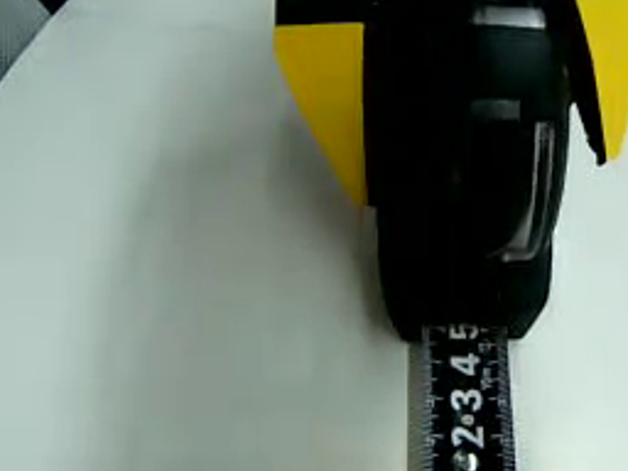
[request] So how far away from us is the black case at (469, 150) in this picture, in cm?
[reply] About 9.8 cm.
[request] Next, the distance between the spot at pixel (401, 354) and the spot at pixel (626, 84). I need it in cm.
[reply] About 9.6 cm.
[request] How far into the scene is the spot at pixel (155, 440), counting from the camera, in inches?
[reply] About 5.8 in.
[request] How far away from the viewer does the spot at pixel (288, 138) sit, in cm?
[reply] About 20.7 cm.
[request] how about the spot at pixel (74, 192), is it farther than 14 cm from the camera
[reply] Yes.
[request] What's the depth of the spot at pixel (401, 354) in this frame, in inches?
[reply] About 5.8 in.
